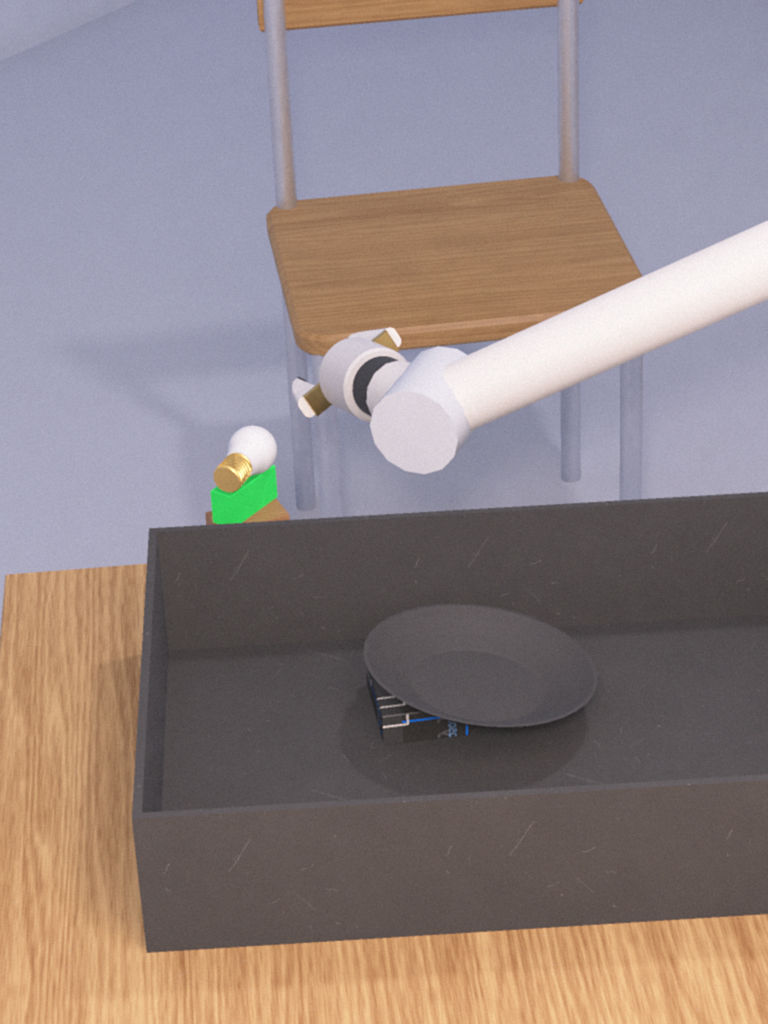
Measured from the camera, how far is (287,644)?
2238 millimetres

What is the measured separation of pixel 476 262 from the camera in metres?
3.304

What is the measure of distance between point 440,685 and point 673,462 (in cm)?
172.2

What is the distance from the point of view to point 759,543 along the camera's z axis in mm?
2212

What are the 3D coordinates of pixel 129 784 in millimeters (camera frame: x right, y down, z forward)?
(-201, 215, 2078)

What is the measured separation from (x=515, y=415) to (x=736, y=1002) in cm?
214.8

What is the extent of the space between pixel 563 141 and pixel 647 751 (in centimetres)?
155.4

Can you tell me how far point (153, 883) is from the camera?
186.8cm

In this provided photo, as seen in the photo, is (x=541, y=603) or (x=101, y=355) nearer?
(x=541, y=603)

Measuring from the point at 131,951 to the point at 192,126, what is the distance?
3.239 m

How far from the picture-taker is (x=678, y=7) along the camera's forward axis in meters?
5.416

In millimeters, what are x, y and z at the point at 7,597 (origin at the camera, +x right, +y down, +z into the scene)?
(-333, 76, 2327)

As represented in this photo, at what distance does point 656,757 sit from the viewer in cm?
207.5

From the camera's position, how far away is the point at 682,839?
1871 millimetres

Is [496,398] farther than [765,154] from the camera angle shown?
No

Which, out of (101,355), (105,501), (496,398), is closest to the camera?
(496,398)

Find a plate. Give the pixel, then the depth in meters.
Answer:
(480, 665), 2.145 meters

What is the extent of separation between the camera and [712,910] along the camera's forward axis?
74.97 inches

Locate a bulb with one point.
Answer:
(245,457)
